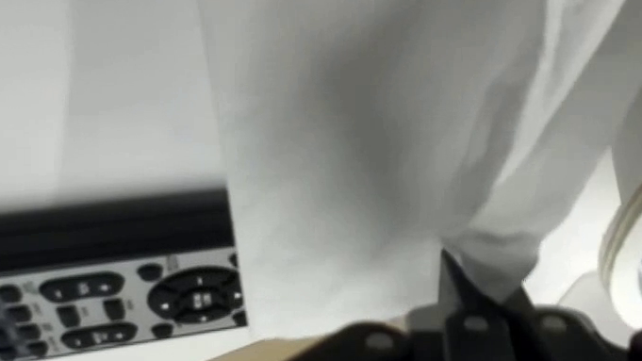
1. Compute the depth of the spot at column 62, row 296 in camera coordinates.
about 186 mm
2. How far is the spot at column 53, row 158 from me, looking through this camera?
about 176 mm
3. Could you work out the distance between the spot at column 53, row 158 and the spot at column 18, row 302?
about 40 mm
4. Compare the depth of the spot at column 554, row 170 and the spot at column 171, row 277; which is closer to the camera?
the spot at column 554, row 170
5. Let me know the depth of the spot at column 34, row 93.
about 160 mm
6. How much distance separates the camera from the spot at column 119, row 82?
about 163 mm
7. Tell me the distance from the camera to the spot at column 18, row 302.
about 184 mm
